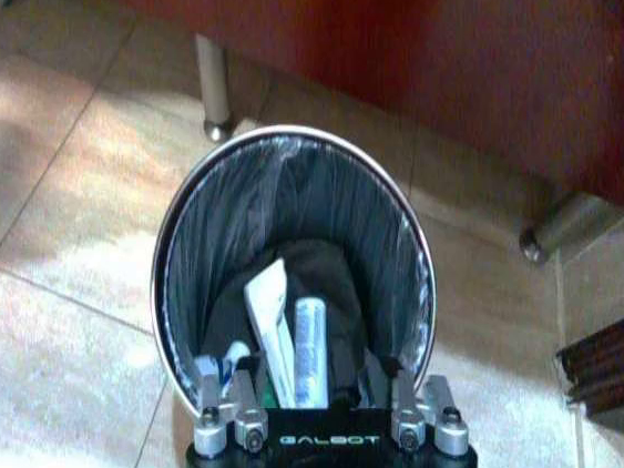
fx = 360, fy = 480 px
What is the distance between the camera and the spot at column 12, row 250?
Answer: Roughly 21.1 in.
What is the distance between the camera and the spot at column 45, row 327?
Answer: Roughly 19.8 in.
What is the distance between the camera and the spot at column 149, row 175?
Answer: Roughly 24.3 in.
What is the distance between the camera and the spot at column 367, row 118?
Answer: Roughly 28.9 in.
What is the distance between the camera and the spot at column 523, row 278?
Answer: Roughly 25.5 in.
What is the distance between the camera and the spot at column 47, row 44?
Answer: Roughly 27.2 in.
